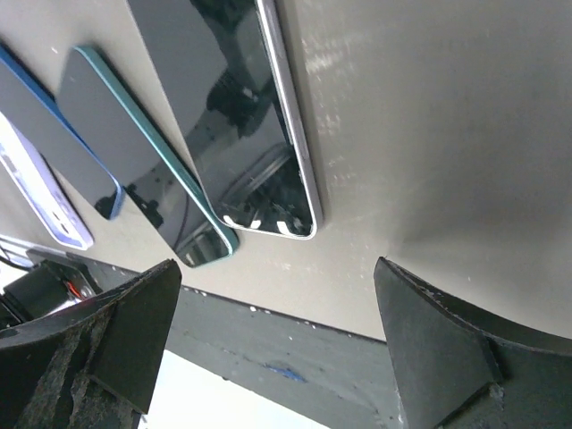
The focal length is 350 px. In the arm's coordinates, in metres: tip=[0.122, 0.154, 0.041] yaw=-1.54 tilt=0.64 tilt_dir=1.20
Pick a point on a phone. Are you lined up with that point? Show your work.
Phone: at (98, 106)
Going straight down, the gripper lands at: (309, 232)
Gap right in the picture ~ -0.143 m
Gap up in the picture ~ 0.034 m
Picture right, in the arm's axes = (cos(yaw), sin(yaw)) = (cos(-1.54), sin(-1.54)) = (0.031, -1.000)
Picture up, in the arm's axes = (-sin(yaw), cos(yaw)) = (1.000, 0.031)
Move = gap right * picture right + gap up * picture up = -0.143 * (0.031, -1.000) + 0.034 * (1.000, 0.031) = (0.030, 0.144) m
New position = tip + move = (0.122, 0.154) + (0.030, 0.144) = (0.152, 0.298) m
Distance to move = sqrt(0.030**2 + 0.144**2) = 0.147 m
Lined up (within 0.02 m)? 0.147 >= 0.02, so no
